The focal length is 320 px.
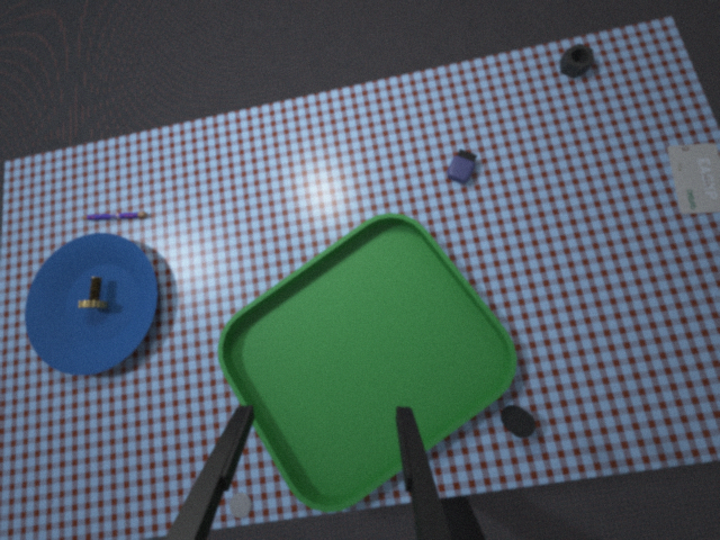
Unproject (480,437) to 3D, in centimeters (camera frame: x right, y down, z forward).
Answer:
(13.3, 18.4, 35.6)

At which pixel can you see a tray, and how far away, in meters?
(363, 359), 0.379 meters

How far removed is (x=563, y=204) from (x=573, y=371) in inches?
7.73

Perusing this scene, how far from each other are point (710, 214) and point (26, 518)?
2.898ft

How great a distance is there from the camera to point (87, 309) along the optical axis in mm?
422

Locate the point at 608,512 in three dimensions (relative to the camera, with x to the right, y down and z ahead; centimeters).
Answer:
(72.8, 71.1, 94.8)

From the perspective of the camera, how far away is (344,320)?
38.9 centimetres

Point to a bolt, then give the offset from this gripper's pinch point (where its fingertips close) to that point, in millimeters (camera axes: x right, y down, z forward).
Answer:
(93,296), offset (-319, -22, 279)

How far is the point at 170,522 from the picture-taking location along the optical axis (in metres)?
0.371

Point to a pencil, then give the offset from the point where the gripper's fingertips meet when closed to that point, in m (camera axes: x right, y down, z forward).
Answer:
(116, 216), offset (-0.316, -0.127, 0.312)

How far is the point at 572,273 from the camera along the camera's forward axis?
14.86 inches

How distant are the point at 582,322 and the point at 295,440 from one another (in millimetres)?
354

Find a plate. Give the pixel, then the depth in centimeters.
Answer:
(91, 329), 41.6 centimeters

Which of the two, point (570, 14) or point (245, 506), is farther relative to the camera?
point (570, 14)

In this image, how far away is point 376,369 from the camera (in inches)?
14.81

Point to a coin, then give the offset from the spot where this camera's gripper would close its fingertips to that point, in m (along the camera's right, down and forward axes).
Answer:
(240, 504), offset (-0.122, 0.211, 0.241)

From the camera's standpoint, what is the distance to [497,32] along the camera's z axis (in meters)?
1.254

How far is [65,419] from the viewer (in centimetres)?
40.3

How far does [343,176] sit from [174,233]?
23.9 cm

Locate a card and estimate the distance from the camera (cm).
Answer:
(696, 177), 38.2 cm

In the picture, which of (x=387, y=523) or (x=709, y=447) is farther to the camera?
(x=387, y=523)

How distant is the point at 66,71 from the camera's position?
4.642 feet

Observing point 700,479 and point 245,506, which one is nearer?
point 245,506
